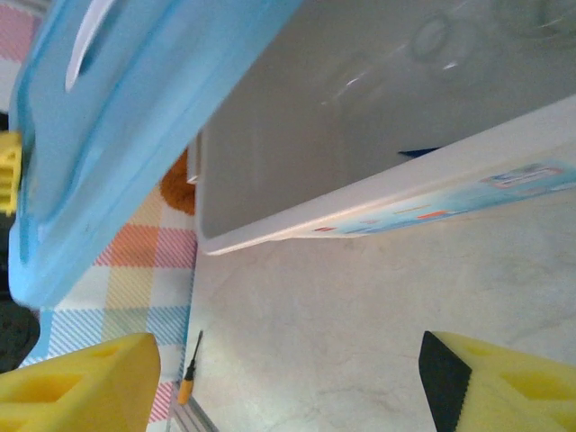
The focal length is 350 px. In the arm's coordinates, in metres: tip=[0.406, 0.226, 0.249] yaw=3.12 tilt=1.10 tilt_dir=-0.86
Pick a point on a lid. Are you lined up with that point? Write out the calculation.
Lid: pixel (122, 80)
Spot straight below the gripper: (574, 325)
Offset right in the image ≈ -0.092 m
Offset up in the image ≈ 0.122 m
Image right, in the arm's axes = (cos(yaw), sin(yaw)) = (cos(3.12), sin(3.12)) = (-1.000, 0.022)
Image up, in the arm's axes = (-sin(yaw), cos(yaw)) = (-0.022, -1.000)
Move = offset right × image right + offset up × image up = -0.092 × (-1.000, 0.022) + 0.122 × (-0.022, -1.000) = (0.089, -0.124) m
Goal = tip + move = (0.406, 0.226) + (0.089, -0.124) = (0.495, 0.102) m
Distance to move = √(0.089² + (-0.124)²) = 0.153 m
Lined up (within 0.02 m)? 0.153 ≥ 0.02, so no
